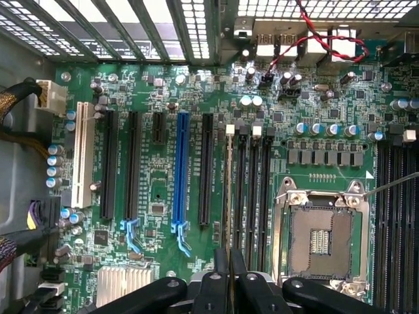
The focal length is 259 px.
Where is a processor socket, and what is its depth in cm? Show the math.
Location: (321, 236)
Opposite edges: (319, 278), (323, 207)
Apparent size = √((323 − 319)² + (278 − 207)²) = 71 px
Physical size ≈ 5.9 cm
Distance from the camera = focal length × physical size ÷ apparent size = 259 × 5.9 ÷ 71 = 21.5 cm
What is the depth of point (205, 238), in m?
0.21
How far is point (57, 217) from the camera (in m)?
0.22
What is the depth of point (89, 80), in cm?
22.2
